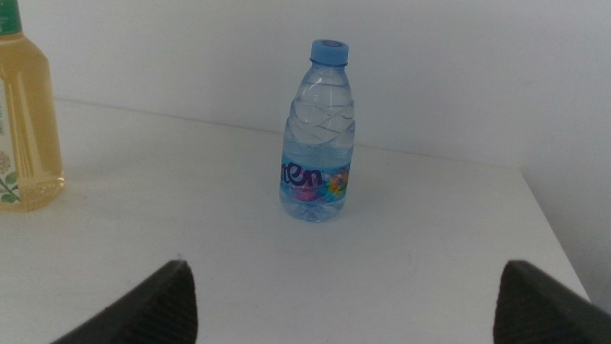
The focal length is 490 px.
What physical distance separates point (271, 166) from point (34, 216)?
241 millimetres

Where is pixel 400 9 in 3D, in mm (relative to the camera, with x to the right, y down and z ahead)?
(110, -188, 567)

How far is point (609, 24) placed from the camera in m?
0.544

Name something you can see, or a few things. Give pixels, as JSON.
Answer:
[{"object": "small blue-capped water bottle", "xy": [319, 139]}]

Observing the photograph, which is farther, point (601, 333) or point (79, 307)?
point (79, 307)

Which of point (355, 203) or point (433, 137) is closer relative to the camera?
point (355, 203)

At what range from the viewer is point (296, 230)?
0.461 metres

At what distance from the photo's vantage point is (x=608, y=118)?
0.591 metres

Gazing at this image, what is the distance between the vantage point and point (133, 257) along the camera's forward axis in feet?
1.311

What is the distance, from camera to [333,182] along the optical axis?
448 mm

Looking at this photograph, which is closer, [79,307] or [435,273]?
[79,307]

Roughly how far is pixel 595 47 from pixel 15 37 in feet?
1.904

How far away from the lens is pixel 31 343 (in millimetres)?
315

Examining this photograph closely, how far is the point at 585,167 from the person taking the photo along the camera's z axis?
2.047 feet

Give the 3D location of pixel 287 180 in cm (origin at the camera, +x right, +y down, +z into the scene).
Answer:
(-1.7, 0.8, 45.7)

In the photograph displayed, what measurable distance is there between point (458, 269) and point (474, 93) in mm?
254

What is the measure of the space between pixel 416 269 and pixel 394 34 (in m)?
0.290

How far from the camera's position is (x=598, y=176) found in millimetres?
626
